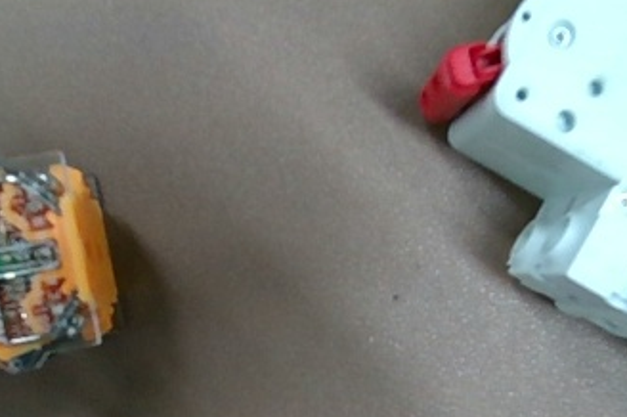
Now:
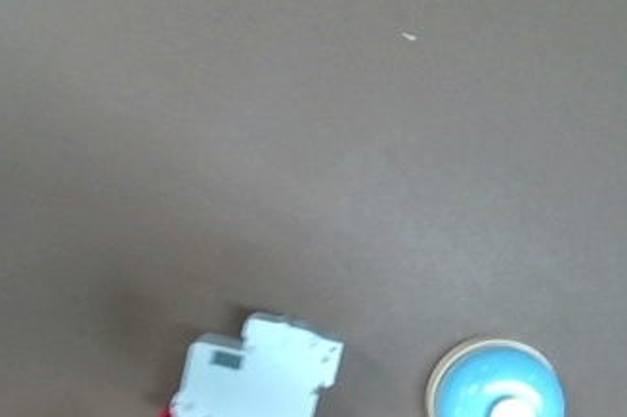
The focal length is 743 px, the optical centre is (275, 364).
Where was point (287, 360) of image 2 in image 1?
out of view
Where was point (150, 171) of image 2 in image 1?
out of view
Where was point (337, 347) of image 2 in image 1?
out of view
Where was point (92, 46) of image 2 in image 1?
out of view
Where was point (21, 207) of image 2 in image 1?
out of view
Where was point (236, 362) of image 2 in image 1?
out of view
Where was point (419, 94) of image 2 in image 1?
out of view
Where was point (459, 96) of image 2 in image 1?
out of view
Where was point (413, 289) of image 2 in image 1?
out of view
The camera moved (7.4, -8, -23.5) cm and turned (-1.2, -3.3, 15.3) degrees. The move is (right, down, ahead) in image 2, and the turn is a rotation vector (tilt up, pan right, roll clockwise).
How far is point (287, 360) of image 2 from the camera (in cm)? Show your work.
Match in image 1: out of view, so can't triangulate
Depth by eye: about 33.4 cm
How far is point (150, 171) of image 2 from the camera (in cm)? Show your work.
Match in image 1: out of view, so can't triangulate
Depth by eye: about 35.6 cm
